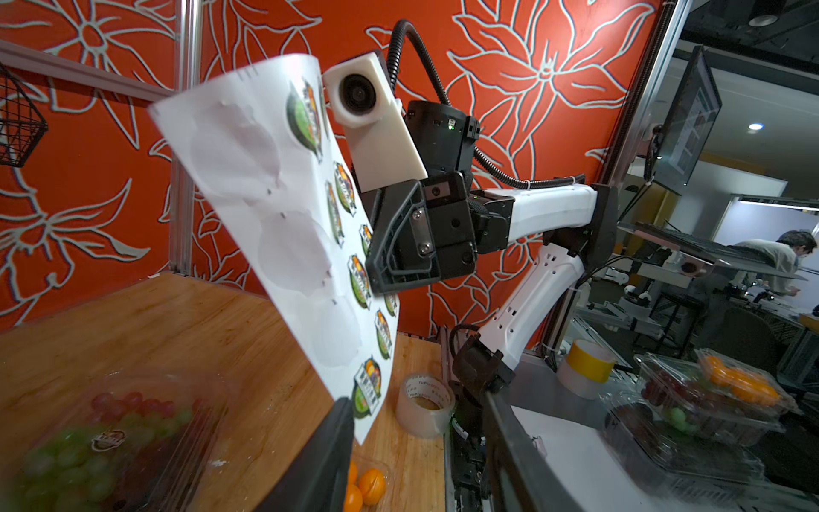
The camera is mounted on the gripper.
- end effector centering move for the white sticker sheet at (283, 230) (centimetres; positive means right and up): -4, 5
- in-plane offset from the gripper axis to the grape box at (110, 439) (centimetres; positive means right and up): -29, -19
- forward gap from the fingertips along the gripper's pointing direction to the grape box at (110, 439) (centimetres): 11
